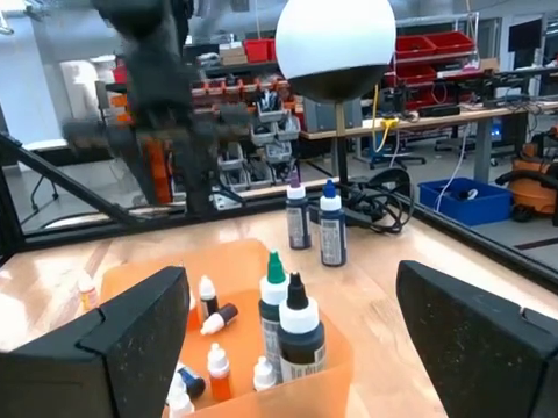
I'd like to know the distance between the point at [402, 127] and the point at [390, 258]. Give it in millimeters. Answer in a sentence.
The actual distance between the point at [402, 127] and the point at [390, 258] is close to 1924 millimeters.
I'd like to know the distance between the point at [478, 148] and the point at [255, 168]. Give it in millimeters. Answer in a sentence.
The actual distance between the point at [478, 148] and the point at [255, 168] is close to 1726 millimeters.
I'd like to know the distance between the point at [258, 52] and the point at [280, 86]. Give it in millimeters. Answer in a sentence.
The actual distance between the point at [258, 52] and the point at [280, 86] is close to 233 millimeters.
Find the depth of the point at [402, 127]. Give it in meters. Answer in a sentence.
The camera is separated from the point at [402, 127] by 2.283 meters.
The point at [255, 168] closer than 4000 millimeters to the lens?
Yes
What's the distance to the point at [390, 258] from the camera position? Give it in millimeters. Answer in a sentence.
The camera sees the point at [390, 258] at a depth of 533 millimeters.
